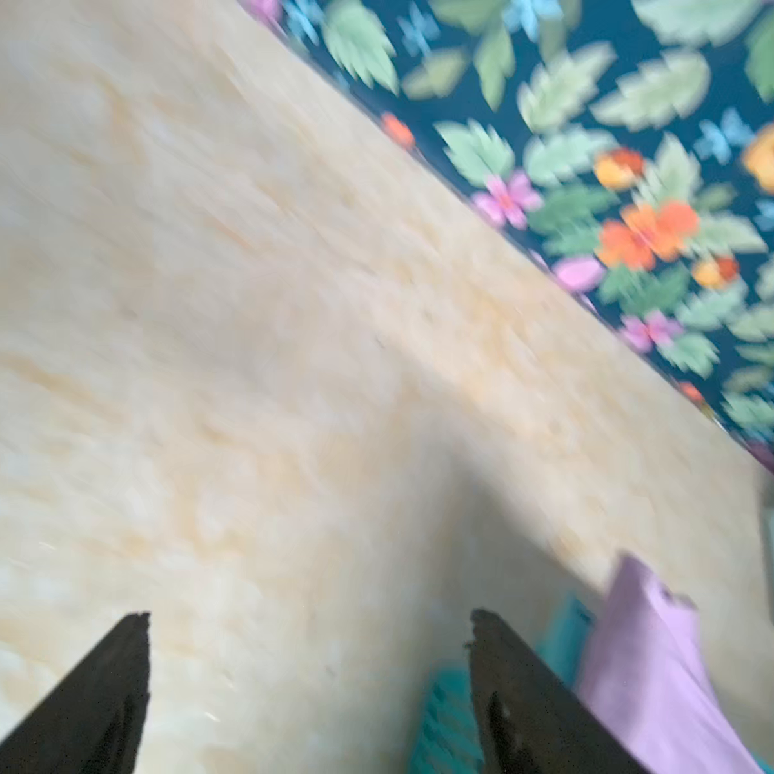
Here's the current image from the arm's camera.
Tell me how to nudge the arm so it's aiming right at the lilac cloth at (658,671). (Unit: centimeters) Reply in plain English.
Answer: In the plane at right angles to the fingers, the tool must move to align with the lilac cloth at (658,671) by 16.3 centimetres to the right and 12.2 centimetres down.
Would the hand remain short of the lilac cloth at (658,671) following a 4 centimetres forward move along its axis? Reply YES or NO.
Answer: YES
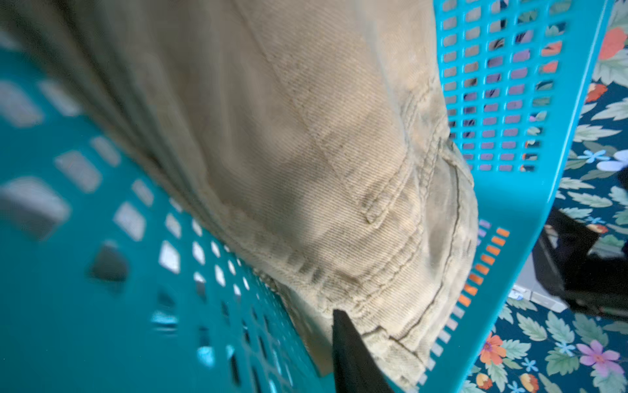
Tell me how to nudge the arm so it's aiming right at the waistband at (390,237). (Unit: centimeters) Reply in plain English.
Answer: In the plane at right angles to the fingers, the tool must move to align with the waistband at (390,237) by 4.6 centimetres to the right and 1.5 centimetres up.
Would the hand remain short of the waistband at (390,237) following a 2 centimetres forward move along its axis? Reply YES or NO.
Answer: YES
